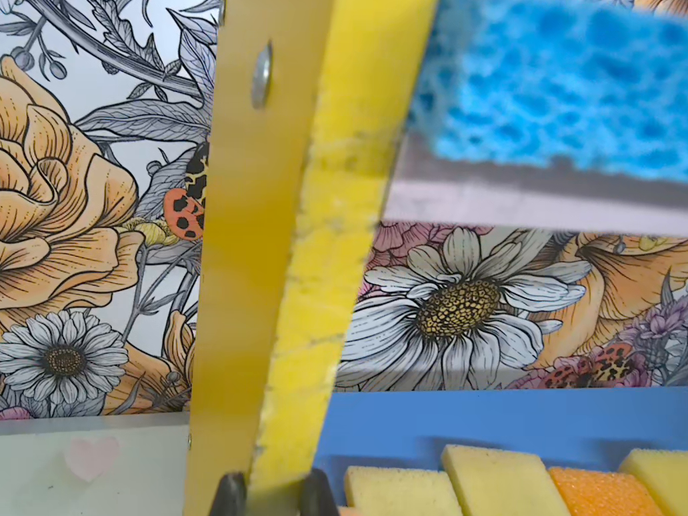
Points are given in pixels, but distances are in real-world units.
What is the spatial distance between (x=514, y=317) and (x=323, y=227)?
0.59 metres

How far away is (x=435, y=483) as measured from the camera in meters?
0.32

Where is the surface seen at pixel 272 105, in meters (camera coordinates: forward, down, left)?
(0.074, -0.024, 0.013)

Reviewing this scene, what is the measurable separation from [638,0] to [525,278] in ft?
0.91

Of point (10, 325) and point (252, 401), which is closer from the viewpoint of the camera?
point (252, 401)

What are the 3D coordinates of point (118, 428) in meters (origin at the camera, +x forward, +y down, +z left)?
(0.467, 0.176, 0.251)

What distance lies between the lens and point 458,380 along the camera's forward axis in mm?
640

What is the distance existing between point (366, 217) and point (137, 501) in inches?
17.78

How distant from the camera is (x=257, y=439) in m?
0.08

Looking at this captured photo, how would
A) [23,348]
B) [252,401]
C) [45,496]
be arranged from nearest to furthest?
[252,401], [45,496], [23,348]

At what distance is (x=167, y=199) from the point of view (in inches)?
15.33

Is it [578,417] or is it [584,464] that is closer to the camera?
[584,464]

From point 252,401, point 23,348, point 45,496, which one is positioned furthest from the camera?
point 23,348

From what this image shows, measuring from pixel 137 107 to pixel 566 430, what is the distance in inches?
17.26

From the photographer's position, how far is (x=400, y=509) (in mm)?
292

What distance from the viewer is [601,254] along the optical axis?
597 millimetres

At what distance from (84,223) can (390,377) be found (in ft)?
1.32

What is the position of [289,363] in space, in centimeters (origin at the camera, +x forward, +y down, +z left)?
(7.3, 1.6, 0.9)

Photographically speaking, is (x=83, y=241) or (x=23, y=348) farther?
(x=23, y=348)

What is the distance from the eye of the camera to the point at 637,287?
2.129 ft

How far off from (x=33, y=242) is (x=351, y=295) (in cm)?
41.0

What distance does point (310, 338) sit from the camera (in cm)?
7.2

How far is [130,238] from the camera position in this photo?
1.298ft
